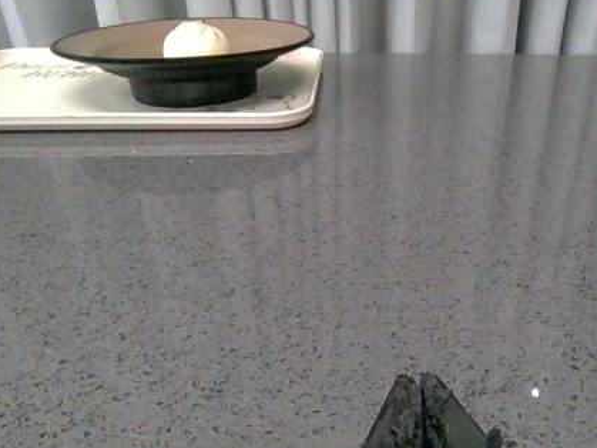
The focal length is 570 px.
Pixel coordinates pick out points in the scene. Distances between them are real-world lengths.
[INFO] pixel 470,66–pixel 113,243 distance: 18.8 inches.
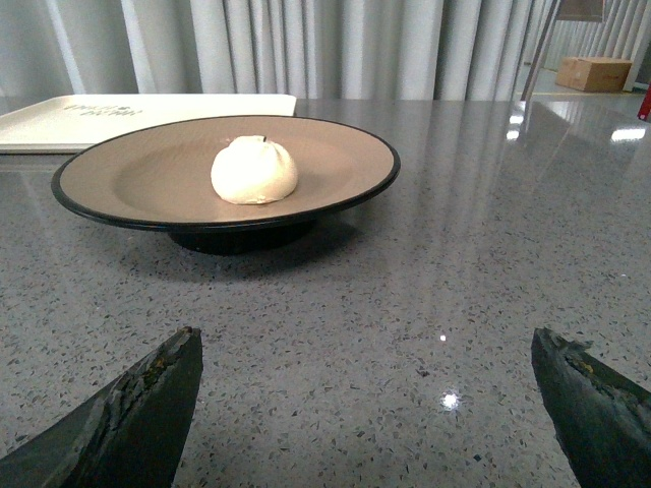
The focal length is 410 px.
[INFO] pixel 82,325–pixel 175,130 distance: 8.0 inches.
